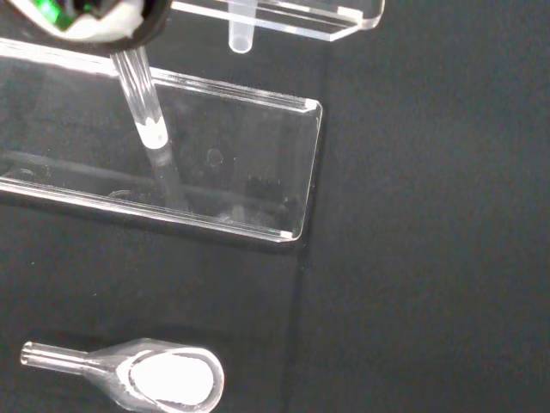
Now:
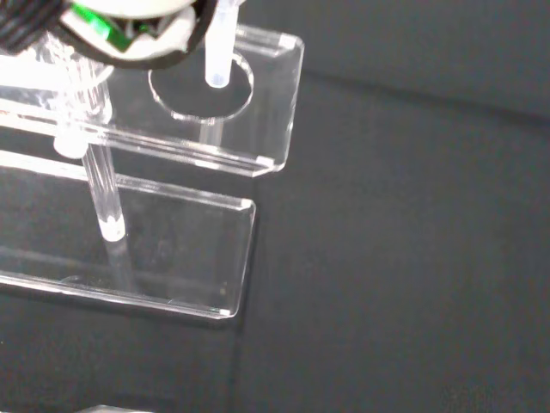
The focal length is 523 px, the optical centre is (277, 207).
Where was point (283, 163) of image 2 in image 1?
[377, 16]
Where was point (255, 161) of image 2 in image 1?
[335, 13]
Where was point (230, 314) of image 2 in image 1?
[293, 237]
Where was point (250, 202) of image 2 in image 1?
[316, 103]
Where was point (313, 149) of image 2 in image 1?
[395, 36]
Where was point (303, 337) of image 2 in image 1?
[380, 266]
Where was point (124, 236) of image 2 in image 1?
[167, 142]
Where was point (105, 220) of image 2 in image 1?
[143, 123]
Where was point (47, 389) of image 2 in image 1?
[85, 316]
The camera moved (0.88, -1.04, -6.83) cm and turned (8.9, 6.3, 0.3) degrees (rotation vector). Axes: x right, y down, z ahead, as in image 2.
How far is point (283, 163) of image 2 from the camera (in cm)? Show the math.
Same point in image 1: (377, 16)
Lens distortion: small
With the camera's turn undone = (377, 16) rotated by (-8.9, -6.3, -0.3) degrees = (315, 106)
Parallax in y = 106 - 163 = -57 px
Pixels from centre = 106 - 207 = -101 px
Depth = (focal length * move down - pixels from centre * move ahead) / parallax = (523 * (-1.04) - (-101) * (-6.83)) / (-57) = (-543.92 - 689.83) / (-57) = -1233.75 / (-57) = 21.6 cm
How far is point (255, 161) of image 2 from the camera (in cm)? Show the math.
Same point in image 1: (335, 13)
Lens distortion: small
With the camera's turn undone = (335, 13) rotated by (-8.9, -6.3, -0.3) degrees = (275, 102)
Parallax in y = 102 - 161 = -59 px
Pixels from centre = 102 - 207 = -105 px
Depth = (focal length * move down - pixels from centre * move ahead) / parallax = (523 * (-1.04) - (-105) * (-6.83)) / (-59) = (-543.92 - 717.15) / (-59) = -1261.07 / (-59) = 21.4 cm
